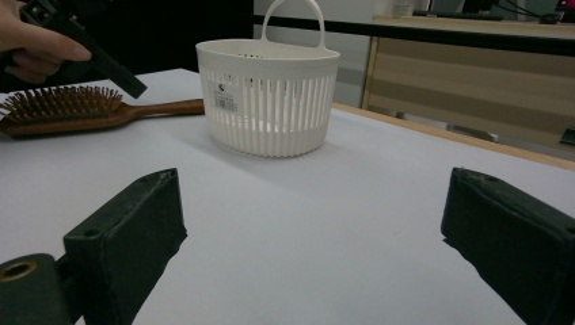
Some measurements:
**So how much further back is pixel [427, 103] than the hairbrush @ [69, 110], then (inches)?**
about 39.6 in

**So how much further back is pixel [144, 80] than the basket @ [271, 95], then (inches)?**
about 11.8 in

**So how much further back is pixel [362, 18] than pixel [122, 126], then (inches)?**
about 38.7 in

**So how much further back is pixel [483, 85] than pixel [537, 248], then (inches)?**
about 44.4 in

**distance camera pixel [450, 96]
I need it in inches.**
about 50.5 in

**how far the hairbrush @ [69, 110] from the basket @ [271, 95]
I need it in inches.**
about 9.9 in

